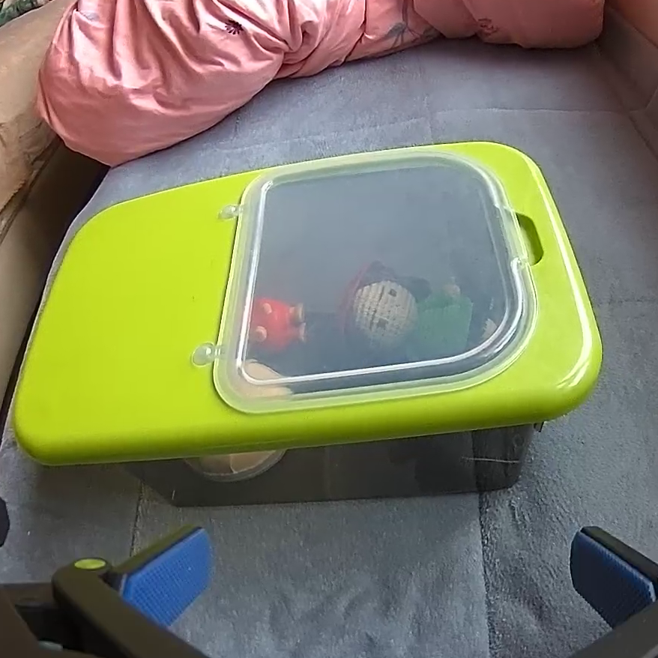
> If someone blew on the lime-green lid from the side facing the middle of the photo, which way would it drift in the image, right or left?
left
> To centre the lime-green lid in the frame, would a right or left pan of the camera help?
left
